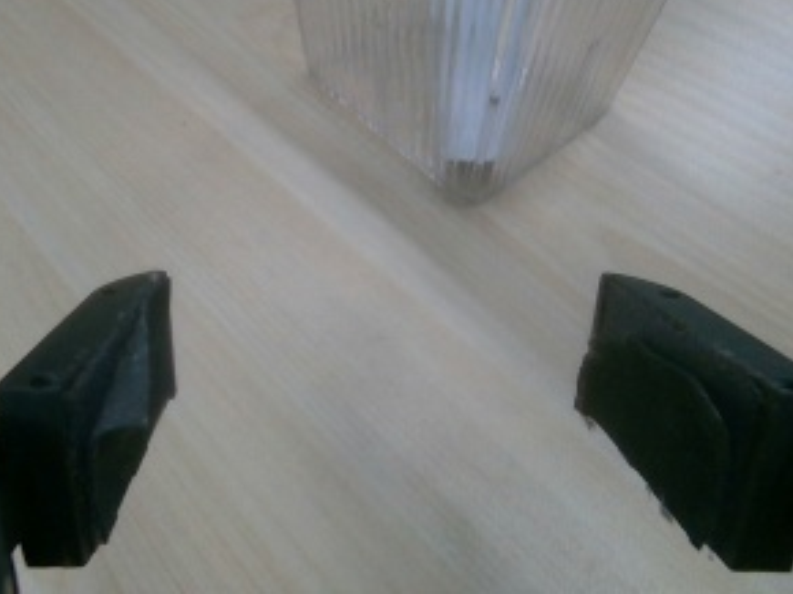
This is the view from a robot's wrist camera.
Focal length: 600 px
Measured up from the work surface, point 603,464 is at 0.000 meters.
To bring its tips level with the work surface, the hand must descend 0.072 meters.
